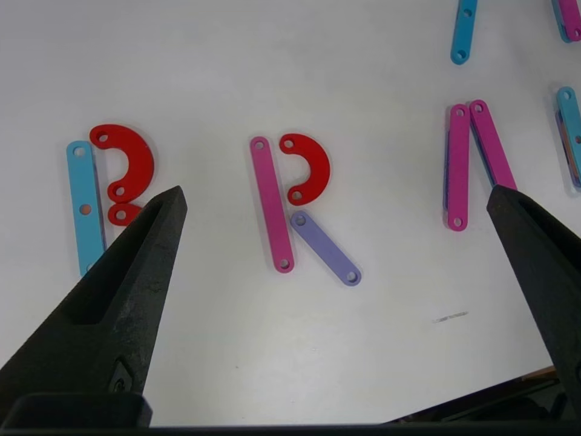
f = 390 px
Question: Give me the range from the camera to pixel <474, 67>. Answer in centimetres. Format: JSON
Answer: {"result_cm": 40.9}

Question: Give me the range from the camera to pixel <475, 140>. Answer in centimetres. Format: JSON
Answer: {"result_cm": 39.7}

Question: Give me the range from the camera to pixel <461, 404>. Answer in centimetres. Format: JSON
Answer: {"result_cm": 36.2}

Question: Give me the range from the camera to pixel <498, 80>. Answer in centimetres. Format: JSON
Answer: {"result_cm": 41.0}

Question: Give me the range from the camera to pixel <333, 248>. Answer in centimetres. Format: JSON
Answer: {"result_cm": 36.3}

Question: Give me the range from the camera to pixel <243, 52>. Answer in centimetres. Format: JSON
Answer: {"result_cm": 38.4}

